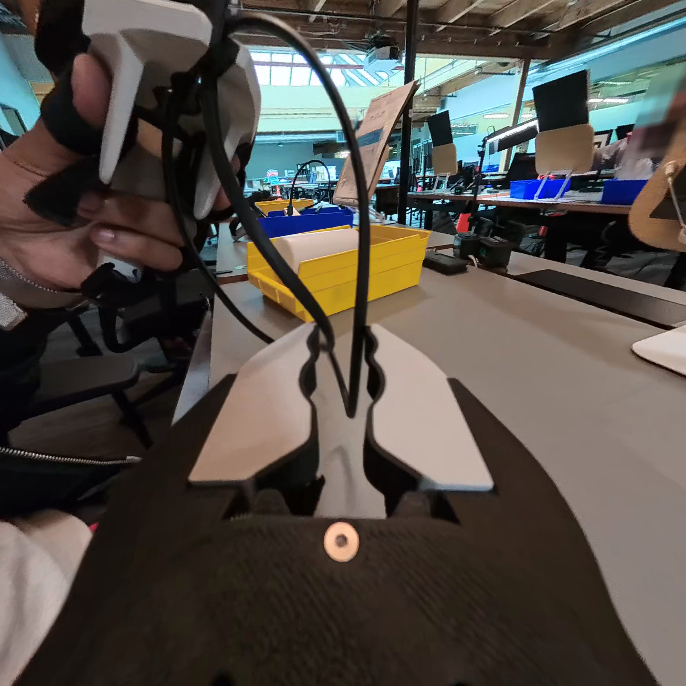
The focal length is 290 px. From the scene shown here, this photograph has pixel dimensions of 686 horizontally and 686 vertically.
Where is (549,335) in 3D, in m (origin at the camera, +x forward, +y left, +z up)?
(0.391, -0.281, 0.010)

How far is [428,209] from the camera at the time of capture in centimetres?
274.8

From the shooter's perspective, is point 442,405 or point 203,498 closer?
point 203,498

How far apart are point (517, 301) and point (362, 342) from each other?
0.461 m

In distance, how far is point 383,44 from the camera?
15.957 ft

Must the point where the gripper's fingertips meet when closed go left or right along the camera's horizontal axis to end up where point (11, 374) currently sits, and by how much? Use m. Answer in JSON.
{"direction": "left", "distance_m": 0.253}

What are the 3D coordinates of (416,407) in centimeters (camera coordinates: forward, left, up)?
(8.4, -2.2, -1.9)

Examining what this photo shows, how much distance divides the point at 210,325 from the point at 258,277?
30.9cm

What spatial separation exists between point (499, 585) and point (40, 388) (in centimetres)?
41.2

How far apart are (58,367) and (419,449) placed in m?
0.431

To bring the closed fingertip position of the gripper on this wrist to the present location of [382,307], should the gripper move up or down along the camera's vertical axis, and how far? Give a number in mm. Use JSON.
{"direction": "up", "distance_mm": 54}

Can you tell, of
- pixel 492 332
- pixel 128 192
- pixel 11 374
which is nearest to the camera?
pixel 128 192

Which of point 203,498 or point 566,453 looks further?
point 566,453

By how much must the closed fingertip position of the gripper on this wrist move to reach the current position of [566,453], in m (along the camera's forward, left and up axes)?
(0.087, -0.180, -0.096)

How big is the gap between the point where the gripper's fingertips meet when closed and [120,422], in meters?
1.609

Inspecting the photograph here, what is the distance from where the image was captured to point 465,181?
2.745m

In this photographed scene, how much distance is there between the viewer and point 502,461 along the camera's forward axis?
0.069 metres

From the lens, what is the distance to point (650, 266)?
2681mm

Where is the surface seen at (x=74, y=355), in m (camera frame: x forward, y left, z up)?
(1.911, 1.783, -0.084)

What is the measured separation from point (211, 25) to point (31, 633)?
305 mm

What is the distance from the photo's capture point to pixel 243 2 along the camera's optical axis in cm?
431.6

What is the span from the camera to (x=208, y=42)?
0.282 ft

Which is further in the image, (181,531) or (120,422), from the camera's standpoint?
(120,422)

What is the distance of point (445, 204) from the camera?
2.550 metres

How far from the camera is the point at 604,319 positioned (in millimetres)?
420

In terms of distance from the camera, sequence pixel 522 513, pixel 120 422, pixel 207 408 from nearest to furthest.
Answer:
pixel 522 513 → pixel 207 408 → pixel 120 422

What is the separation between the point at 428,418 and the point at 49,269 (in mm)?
221
